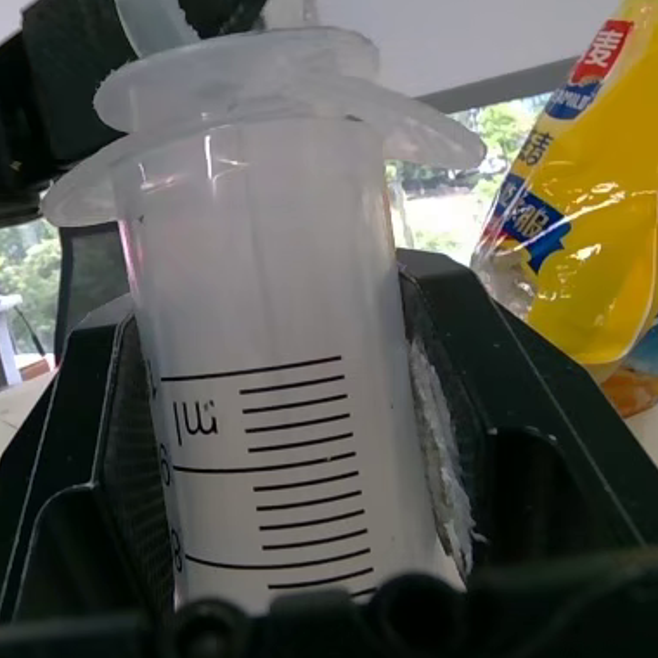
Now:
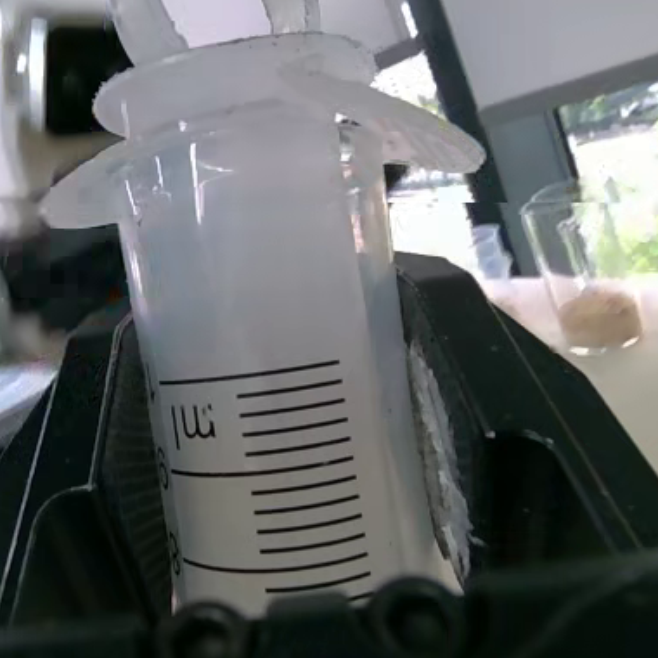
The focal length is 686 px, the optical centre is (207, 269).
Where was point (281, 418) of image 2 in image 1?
moved
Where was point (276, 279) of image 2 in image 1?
moved
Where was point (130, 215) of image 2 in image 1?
moved
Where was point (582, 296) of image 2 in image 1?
hidden
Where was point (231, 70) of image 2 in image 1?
moved
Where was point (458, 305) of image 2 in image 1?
on the gripper
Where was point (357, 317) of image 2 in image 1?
moved
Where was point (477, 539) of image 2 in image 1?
on the gripper
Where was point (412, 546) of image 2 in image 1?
moved
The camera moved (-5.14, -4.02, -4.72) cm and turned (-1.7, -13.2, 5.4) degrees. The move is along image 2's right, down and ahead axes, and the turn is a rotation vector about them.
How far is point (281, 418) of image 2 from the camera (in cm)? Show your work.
Same point in image 1: it moved, so can't triangulate
Estimated depth ≈ 7.8 cm
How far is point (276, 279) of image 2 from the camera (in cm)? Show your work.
Same point in image 1: it moved, so can't triangulate
Estimated depth ≈ 7.8 cm
